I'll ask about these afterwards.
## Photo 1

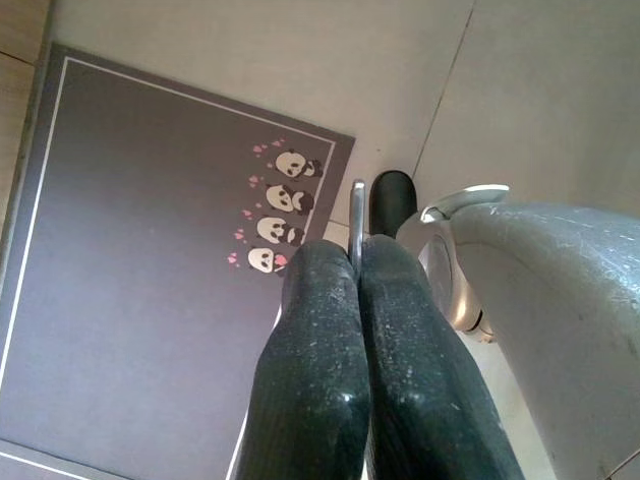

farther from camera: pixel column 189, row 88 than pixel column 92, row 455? No
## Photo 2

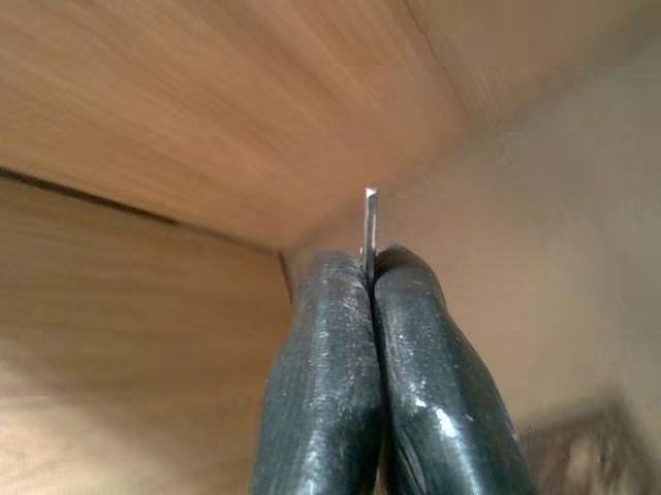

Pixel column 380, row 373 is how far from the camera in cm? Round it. Around 6cm
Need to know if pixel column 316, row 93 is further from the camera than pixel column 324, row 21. Yes
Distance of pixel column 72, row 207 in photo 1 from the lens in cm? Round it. Around 65cm
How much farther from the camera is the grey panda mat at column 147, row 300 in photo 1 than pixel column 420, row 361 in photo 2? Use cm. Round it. 61cm
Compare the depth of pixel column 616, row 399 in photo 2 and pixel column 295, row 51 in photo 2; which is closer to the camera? Pixel column 295, row 51 in photo 2
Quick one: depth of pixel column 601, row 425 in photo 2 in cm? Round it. Around 60cm
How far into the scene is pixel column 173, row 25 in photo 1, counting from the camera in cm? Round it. Around 60cm
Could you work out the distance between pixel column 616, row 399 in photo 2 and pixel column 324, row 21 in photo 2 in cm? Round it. Around 65cm
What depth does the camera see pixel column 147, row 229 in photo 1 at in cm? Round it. Around 65cm
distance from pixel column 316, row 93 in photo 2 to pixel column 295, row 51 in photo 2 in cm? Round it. Around 8cm
